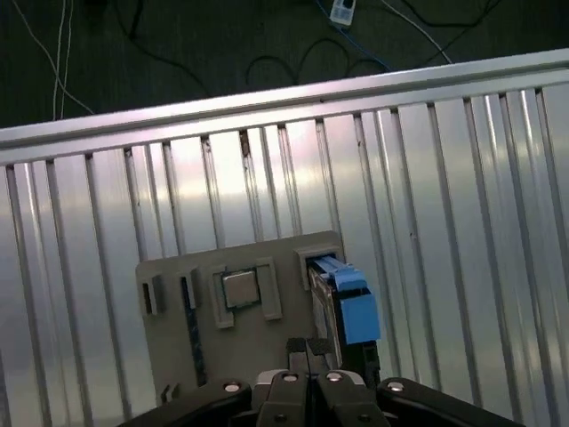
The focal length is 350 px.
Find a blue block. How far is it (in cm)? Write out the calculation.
Position in the image: (360, 318)
Edges: (356, 297), (364, 341)
Span in pixels = √((364 - 356)² + (341 - 297)²) = 45 px
Physical span ≈ 2.6 cm
Distance from the camera = focal length × physical span / span in pixels = 350 × 2.6 / 45 = 20.2 cm
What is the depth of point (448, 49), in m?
1.227
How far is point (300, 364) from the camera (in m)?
0.133
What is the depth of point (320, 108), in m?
0.365
